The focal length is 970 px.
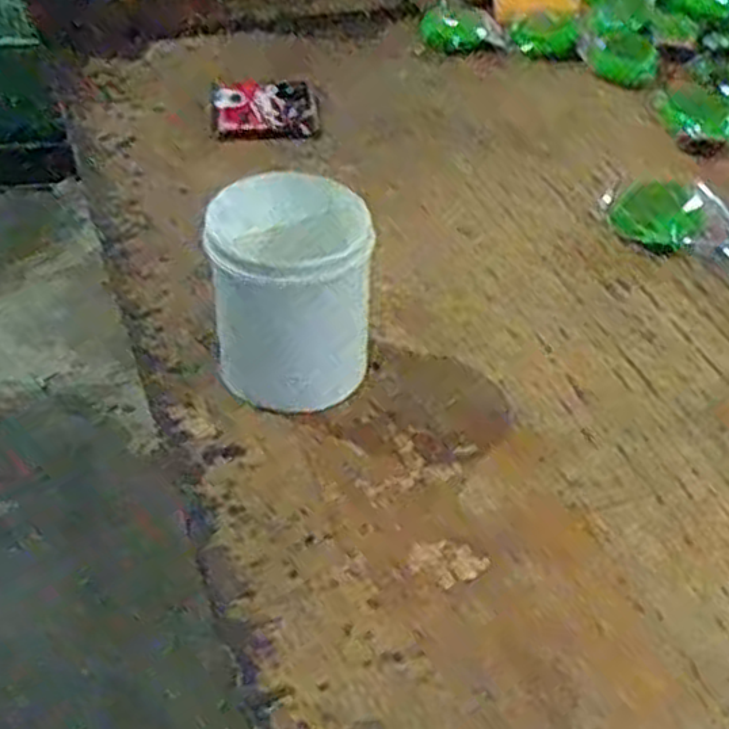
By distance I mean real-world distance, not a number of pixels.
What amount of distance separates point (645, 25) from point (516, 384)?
0.62 meters

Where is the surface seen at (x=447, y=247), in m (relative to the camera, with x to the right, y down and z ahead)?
(0.073, -0.099, 0.838)

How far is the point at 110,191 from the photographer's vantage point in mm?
860

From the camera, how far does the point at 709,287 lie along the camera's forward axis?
78.9cm

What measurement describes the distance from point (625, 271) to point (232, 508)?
1.300 ft

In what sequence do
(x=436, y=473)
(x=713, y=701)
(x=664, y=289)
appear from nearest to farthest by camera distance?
(x=713, y=701), (x=436, y=473), (x=664, y=289)

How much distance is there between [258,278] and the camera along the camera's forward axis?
2.020ft

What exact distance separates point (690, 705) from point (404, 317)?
0.36 metres

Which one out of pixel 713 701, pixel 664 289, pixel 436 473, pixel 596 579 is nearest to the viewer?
pixel 713 701

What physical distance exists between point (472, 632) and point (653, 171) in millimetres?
533

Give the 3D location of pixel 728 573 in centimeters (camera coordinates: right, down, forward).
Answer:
(23.1, 13.3, 58.9)

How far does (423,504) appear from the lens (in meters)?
0.62

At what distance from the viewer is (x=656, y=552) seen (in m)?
0.60

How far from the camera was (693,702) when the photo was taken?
518mm

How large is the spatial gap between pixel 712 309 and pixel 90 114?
2.061 ft

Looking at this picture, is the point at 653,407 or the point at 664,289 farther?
the point at 664,289

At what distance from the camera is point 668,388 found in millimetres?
715

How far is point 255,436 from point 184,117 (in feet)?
1.44

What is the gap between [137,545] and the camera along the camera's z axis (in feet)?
1.96

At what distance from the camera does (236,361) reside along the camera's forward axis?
65.7 centimetres

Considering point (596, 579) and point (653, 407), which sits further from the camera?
point (653, 407)

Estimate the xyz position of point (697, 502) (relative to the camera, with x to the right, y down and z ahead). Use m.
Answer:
(0.226, 0.093, 0.635)

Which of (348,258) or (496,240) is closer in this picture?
(348,258)
